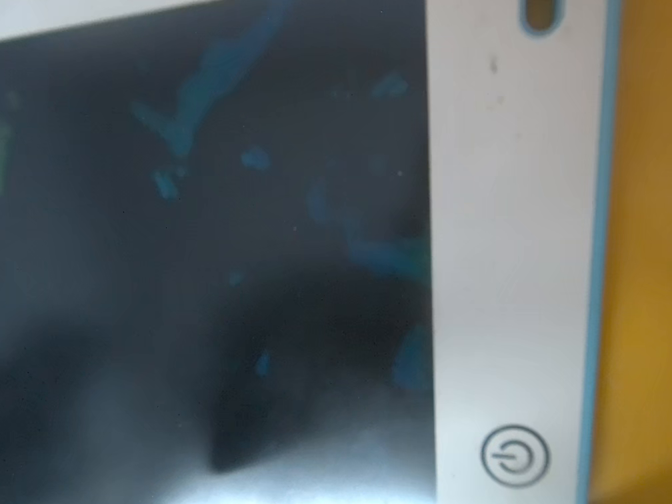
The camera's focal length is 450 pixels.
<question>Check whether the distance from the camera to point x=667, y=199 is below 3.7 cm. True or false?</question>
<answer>false</answer>
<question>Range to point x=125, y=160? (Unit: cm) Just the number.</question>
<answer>9.6</answer>
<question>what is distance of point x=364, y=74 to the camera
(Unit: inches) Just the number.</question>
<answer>3.2</answer>
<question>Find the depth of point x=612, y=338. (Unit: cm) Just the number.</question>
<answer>7.5</answer>
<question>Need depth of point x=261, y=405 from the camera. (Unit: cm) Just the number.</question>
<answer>9.6</answer>
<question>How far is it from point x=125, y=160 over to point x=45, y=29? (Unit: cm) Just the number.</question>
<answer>2.7</answer>
